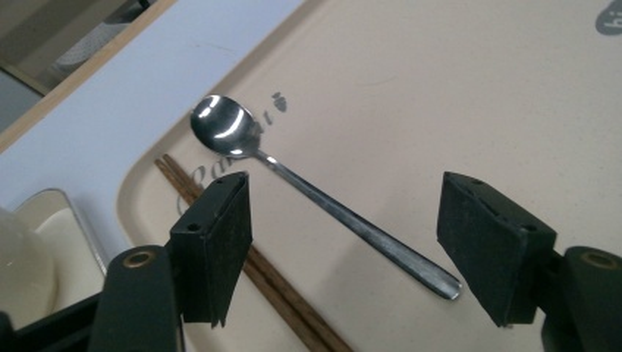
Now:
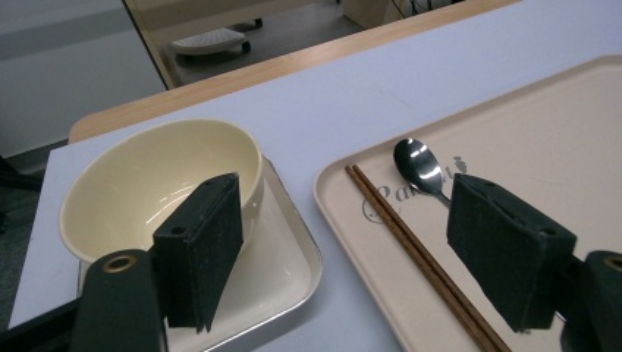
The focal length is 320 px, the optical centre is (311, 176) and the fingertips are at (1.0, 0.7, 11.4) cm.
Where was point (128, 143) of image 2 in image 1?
out of view
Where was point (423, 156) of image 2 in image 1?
[215, 111]
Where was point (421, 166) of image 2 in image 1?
[217, 124]
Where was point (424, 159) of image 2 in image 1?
[218, 113]
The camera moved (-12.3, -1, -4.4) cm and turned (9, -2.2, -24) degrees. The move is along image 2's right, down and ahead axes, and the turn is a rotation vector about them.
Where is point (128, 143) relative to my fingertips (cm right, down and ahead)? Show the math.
Same point in image 1: out of view, so can't triangulate
Estimated depth ≈ 22.5 cm
Right of the camera ≈ -13.0 cm
Down from the camera ≈ -2.4 cm
From the fingertips = (right, down, depth) - fingertips = (-13.0, -2.4, 22.5) - (1.0, 0.7, 11.4) = (-14.0, -3.1, 11.1) cm
Between the fingers? no
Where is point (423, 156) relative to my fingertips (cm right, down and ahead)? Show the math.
Same point in image 1: (215, 111)
Lens distortion: small
Corrected for the turn = (215, 111) rotated by (-9, 2.2, 24) degrees = (254, 132)
Shift in x = 254 - 423 = -169 px
Pixels from centre = 254 - 311 = -57 px
Depth = (focal length * move right - pixels from centre * move ahead) / shift = (320 * (-12.3) - (-57) * (-4.4)) / (-169) = (-3936 - 250.8) / (-169) = -4186.8 / (-169) = 24.8 cm
Right of the camera = (x - centre x) * depth / focal length = (423 - 311) * 24.8 / 320 = 8.7 cm
Down from the camera = (y - centre y) * depth / focal length = (156 - 176) * 24.8 / 320 = -1.6 cm
From the fingertips = (right, down, depth) - fingertips = (8.7, -1.6, 24.8) - (1.0, 0.7, 11.4) = (7.7, -2.3, 13.4) cm
Between the fingers? no
